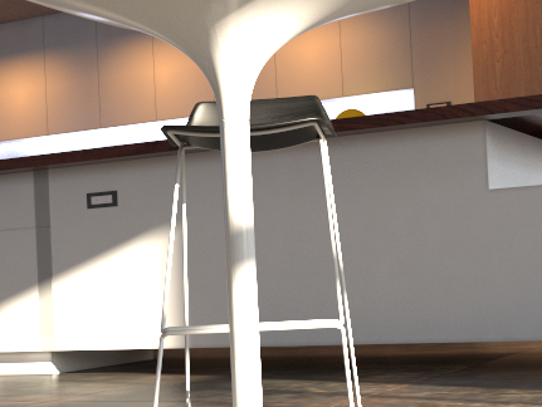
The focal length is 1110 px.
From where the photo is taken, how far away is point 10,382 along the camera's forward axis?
4.65 metres

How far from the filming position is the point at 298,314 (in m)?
4.35

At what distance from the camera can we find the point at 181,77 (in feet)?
25.7

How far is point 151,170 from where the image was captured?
186 inches

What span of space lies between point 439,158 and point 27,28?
519cm

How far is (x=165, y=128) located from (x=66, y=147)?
248 inches

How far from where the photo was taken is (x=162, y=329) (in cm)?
249

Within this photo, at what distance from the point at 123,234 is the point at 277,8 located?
304cm

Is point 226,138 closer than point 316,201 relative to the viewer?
Yes

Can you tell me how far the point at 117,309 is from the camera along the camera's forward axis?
188 inches

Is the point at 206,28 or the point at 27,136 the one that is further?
the point at 27,136

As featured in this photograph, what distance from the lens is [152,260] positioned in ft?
15.4

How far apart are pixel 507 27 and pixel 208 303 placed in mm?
2633

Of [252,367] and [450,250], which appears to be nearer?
[252,367]

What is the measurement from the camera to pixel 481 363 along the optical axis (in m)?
4.34

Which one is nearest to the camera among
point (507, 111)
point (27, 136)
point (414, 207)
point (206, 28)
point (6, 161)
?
point (206, 28)

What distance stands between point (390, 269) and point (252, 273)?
2.32 m

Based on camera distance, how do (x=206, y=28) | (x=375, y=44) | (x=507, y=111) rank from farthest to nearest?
(x=375, y=44) > (x=507, y=111) > (x=206, y=28)

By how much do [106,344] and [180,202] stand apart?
71cm

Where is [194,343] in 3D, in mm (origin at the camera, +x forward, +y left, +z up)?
(4578, 315, -578)

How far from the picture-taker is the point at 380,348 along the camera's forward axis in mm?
5577

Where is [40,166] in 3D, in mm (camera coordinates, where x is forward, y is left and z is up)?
(4855, 989, 158)

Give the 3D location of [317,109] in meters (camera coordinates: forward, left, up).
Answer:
(2.78, -0.12, 0.23)
